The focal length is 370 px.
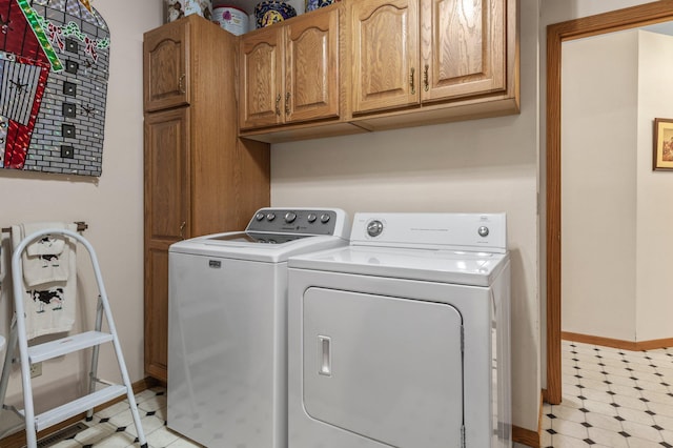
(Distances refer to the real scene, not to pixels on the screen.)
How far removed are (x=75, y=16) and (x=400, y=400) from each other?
2360 millimetres

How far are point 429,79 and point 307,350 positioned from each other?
4.24ft

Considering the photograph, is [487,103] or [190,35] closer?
[487,103]

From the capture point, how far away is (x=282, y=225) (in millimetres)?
2205

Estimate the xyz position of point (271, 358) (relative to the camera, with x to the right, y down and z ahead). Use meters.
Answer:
(-0.26, 0.55, 1.53)

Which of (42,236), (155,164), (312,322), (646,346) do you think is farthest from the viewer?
(646,346)

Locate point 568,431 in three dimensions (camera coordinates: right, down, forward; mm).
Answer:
(1193, 1069, 1927)

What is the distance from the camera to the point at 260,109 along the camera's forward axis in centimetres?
221

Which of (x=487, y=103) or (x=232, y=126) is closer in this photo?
(x=487, y=103)

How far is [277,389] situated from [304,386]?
136mm

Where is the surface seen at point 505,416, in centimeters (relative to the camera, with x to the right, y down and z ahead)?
(67, 76, 148)

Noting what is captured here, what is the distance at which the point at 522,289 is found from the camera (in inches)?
72.6

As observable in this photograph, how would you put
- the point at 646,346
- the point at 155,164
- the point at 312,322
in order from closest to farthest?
the point at 312,322 < the point at 155,164 < the point at 646,346

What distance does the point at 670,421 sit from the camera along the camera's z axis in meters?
2.00

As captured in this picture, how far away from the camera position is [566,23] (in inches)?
80.7

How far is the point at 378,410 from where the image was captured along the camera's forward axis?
1.30 m

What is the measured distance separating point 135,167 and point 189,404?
139cm

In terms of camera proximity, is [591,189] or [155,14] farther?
[591,189]

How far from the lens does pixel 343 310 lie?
136 centimetres

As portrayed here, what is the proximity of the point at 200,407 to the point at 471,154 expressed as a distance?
1.83m

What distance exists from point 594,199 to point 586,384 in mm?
1547

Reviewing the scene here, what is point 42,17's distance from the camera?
1797 millimetres

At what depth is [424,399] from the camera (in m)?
1.21
